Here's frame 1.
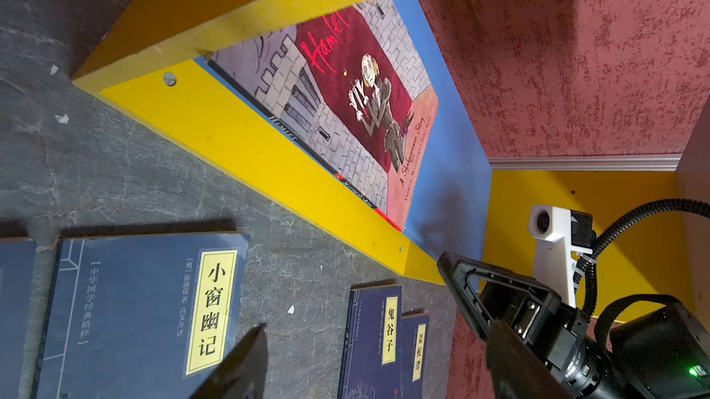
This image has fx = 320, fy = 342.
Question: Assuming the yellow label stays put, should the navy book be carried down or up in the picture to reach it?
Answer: Up.

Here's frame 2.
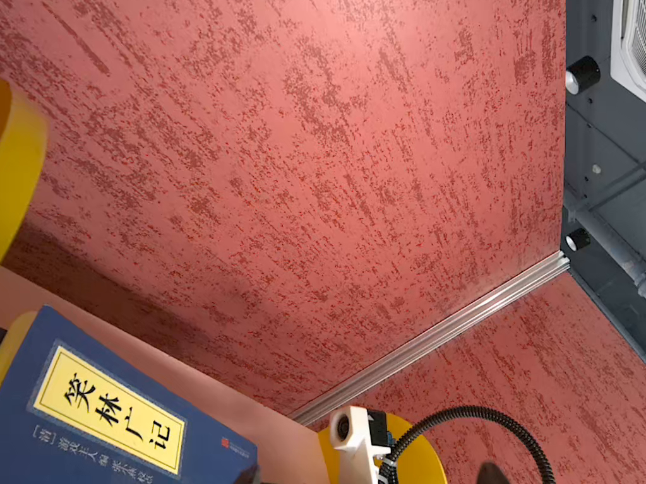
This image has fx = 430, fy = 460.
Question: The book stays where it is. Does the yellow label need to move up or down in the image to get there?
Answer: Down.

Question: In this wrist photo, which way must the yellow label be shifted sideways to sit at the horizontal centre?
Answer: Right.

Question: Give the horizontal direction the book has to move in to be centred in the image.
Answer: Right.

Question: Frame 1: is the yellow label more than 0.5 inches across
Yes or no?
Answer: Yes.

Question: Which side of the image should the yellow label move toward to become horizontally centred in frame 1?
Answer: Right.

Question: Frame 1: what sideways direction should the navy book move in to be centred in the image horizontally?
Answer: Right.

